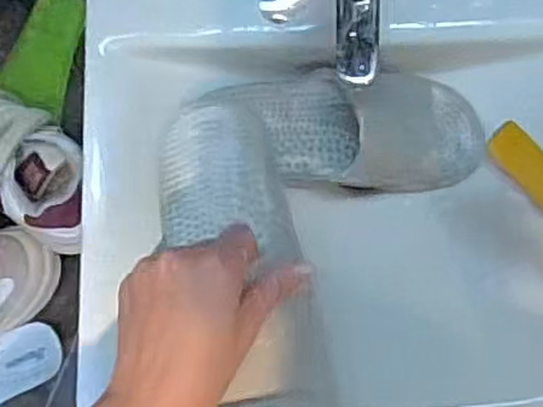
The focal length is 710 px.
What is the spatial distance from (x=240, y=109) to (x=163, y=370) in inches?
8.73

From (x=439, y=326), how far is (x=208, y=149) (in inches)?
10.23

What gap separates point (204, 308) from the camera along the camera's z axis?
387 millimetres

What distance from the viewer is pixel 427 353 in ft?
2.040

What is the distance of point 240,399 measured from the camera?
1.480 ft

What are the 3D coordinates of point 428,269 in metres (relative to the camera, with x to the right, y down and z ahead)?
(0.142, 0.059, 0.626)

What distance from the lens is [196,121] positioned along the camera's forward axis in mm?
542

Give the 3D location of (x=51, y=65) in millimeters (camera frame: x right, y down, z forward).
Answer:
(-208, -134, 701)

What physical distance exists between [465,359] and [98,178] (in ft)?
1.123

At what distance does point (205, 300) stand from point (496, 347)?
1.018ft

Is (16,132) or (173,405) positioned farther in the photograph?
(16,132)

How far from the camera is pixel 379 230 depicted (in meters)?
0.643

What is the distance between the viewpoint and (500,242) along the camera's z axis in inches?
23.29

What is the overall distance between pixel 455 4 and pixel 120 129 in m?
0.300

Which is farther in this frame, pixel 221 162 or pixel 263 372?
pixel 221 162

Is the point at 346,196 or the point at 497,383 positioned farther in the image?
the point at 346,196

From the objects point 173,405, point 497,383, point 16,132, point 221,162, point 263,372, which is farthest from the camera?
point 16,132

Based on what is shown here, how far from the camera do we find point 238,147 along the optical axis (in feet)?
1.726

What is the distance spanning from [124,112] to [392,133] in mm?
225

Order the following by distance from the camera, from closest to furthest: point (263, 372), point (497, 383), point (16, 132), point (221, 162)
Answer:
1. point (263, 372)
2. point (221, 162)
3. point (497, 383)
4. point (16, 132)

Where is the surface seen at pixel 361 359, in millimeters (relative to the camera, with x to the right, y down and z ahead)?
(83, 139, 644)

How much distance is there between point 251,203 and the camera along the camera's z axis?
50.6cm

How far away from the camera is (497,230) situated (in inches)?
23.35
